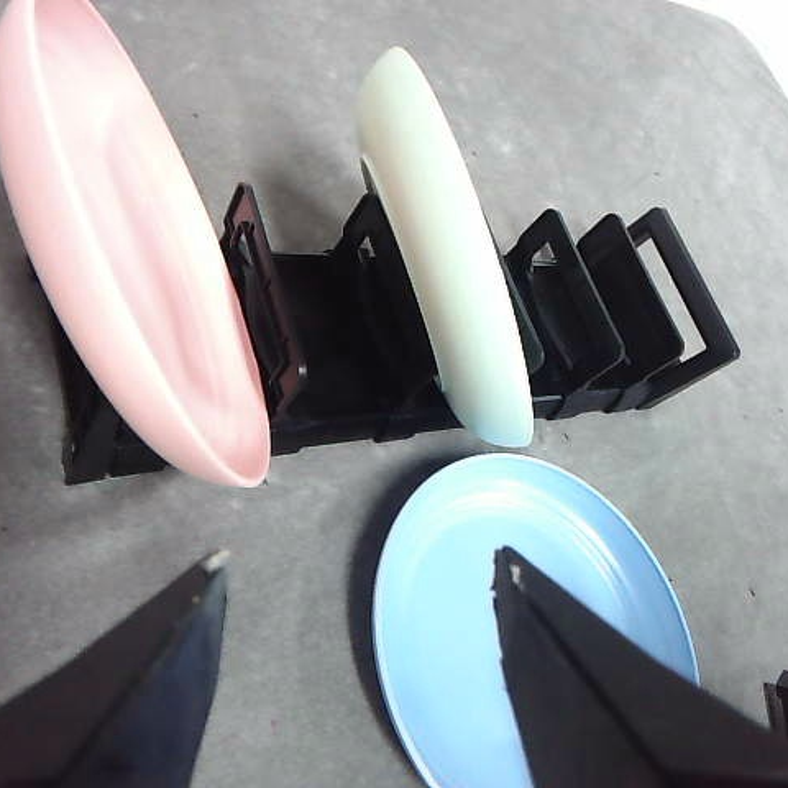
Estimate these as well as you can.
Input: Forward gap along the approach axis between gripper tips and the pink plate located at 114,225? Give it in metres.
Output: For the fingertips to be even with the pink plate located at 114,225, the arm must advance 0.20 metres.
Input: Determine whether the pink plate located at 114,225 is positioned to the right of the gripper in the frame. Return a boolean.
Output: false
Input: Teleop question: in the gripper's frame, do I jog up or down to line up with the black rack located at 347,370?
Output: To aim directly at the black rack located at 347,370, the end effector must shift, in its own frame, down.
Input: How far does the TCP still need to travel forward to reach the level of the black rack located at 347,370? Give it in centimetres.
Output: Moving straight along its axis, the tool tip reaches the level of the black rack located at 347,370 after 29 centimetres.
